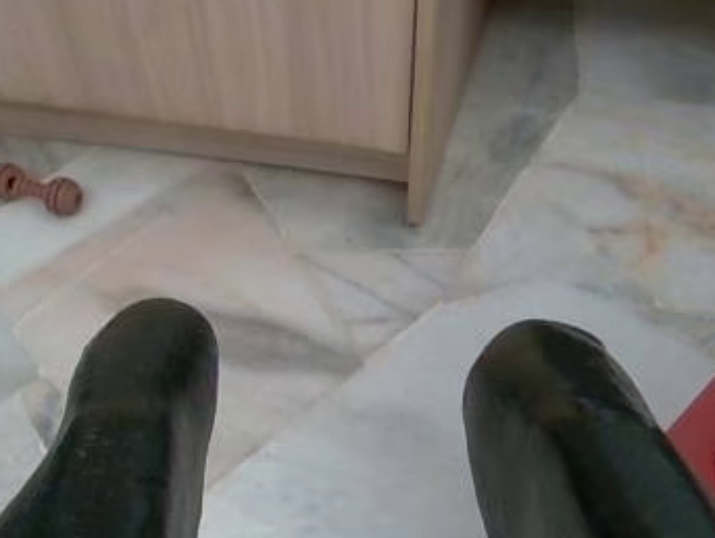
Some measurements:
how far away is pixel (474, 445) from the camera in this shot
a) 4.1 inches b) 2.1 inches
a)
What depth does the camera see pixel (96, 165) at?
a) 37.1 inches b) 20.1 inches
a)
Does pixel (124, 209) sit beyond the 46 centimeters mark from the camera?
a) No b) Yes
b)
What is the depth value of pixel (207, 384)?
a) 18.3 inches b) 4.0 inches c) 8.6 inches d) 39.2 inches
b)
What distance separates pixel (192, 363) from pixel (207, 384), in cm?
0.7 centimeters.
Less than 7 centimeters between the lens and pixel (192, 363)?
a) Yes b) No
b)
